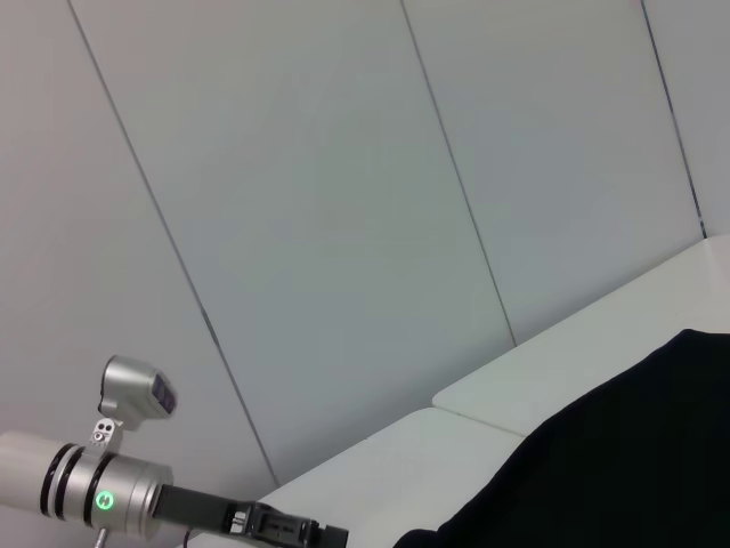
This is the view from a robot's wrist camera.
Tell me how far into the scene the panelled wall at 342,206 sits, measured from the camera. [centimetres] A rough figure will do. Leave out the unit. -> 89
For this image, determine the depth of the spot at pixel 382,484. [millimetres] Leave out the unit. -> 729
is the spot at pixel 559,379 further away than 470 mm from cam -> Yes.
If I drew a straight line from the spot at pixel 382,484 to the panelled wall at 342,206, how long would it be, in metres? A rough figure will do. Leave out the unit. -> 0.35
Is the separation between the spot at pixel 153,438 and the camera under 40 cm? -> No.
